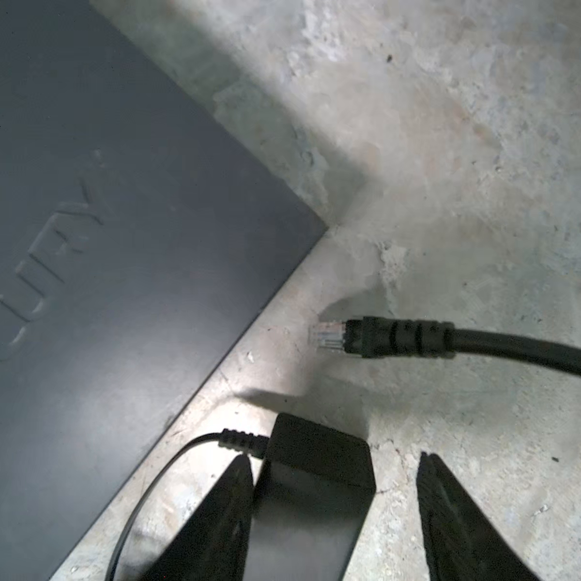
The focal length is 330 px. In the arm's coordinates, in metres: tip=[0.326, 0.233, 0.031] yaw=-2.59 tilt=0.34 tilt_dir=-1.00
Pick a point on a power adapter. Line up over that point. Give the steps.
Power adapter: pixel (310, 507)
Going straight down, the gripper lands at: (331, 471)
Offset right in the image: about -0.006 m
Offset up in the image: about -0.008 m
Image right, in the arm's axes = (cos(yaw), sin(yaw)) = (cos(-2.59), sin(-2.59)) = (-0.852, -0.524)
Image up, in the arm's axes = (-sin(yaw), cos(yaw)) = (0.524, -0.852)
Move = offset right * image right + offset up * image up = -0.006 * (-0.852, -0.524) + (-0.008) * (0.524, -0.852) = (0.001, 0.010) m
Goal = tip + move = (0.326, 0.233) + (0.001, 0.010) = (0.327, 0.243) m
Distance to move = sqrt(0.001^2 + 0.010^2) = 0.010 m
Lined up to begin with (within 0.02 m)? 0.010 < 0.02, so yes
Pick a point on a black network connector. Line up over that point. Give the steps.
Black network connector: pixel (329, 338)
Going straight down, the gripper lands at: (331, 471)
Offset right in the image: about 0.001 m
Offset up in the image: about 0.031 m
Image right, in the arm's axes = (cos(yaw), sin(yaw)) = (cos(-2.59), sin(-2.59)) = (-0.852, -0.524)
Image up, in the arm's axes = (-sin(yaw), cos(yaw)) = (0.524, -0.852)
Move = offset right * image right + offset up * image up = 0.001 * (-0.852, -0.524) + 0.031 * (0.524, -0.852) = (0.015, -0.027) m
Goal = tip + move = (0.326, 0.233) + (0.015, -0.027) = (0.341, 0.206) m
Distance to move = sqrt(0.015^2 + (-0.027)^2) = 0.031 m
Lined up to begin with (within 0.02 m)? 0.031 >= 0.02, so no
